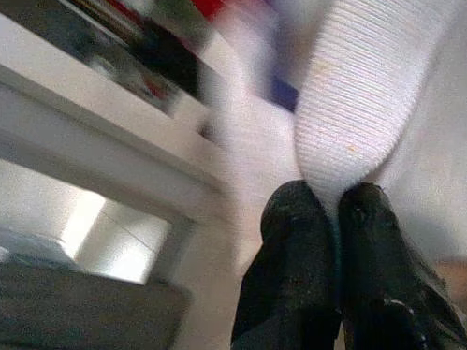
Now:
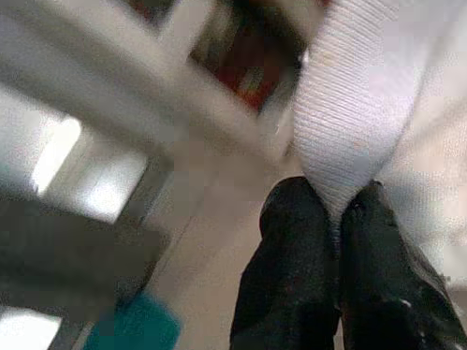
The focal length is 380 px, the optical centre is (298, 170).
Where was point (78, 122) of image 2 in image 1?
[102, 191]
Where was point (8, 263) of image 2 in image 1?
[41, 335]
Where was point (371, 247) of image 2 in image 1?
on the gripper
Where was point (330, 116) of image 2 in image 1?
moved
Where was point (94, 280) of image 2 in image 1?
[122, 346]
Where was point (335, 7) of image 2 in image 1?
moved
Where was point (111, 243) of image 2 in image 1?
[138, 307]
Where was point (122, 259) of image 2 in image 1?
[149, 322]
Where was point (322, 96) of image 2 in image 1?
moved
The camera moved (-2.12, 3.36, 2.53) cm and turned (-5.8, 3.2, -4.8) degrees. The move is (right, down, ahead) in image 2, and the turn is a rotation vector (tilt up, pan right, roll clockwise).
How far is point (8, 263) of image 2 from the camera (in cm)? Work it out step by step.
Same point in image 1: (41, 335)
Lens distortion: too large to triangulate
Estimated depth ≈ 82.6 cm
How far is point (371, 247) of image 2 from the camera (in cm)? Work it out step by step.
Same point in image 1: it moves with the camera, so can't triangulate
Estimated depth ≈ 6.5 cm
